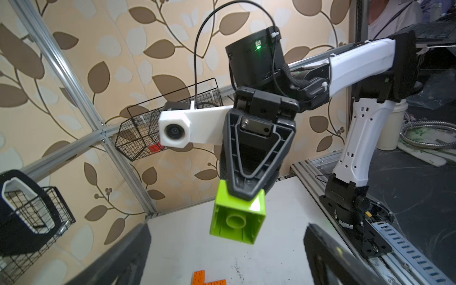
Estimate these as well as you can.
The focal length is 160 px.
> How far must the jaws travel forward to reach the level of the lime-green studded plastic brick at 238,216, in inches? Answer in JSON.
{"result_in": 0.3}
